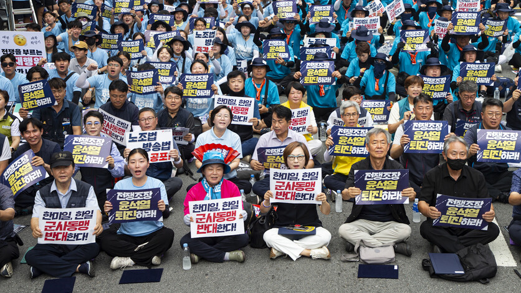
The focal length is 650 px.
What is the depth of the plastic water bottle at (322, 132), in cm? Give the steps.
Edge pixels: (322, 121), (322, 141)
Real span ≈ 36.5 cm
Span in pixels = 141 - 121 = 20 px
Depth = focal length × real span / span in pixels = 650 × 36.5 / 20 = 1186.2 cm
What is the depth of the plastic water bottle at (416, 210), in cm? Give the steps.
Edge pixels: (415, 198), (417, 223)
Real span ≈ 32.4 cm
Span in pixels = √((417 - 415)² + (223 - 198)²) = 25 px
Depth = focal length × real span / span in pixels = 650 × 32.4 / 25 = 842.4 cm
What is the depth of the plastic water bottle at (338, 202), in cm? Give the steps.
Edge pixels: (338, 190), (338, 212)
Real span ≈ 30.8 cm
Span in pixels = 212 - 190 = 22 px
Depth = focal length × real span / span in pixels = 650 × 30.8 / 22 = 910.0 cm
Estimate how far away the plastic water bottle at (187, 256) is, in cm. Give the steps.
Edge pixels: (186, 243), (187, 269)
Real span ≈ 30.2 cm
Span in pixels = √((187 - 186)² + (269 - 243)²) = 26 px
Depth = focal length × real span / span in pixels = 650 × 30.2 / 26 = 755.0 cm
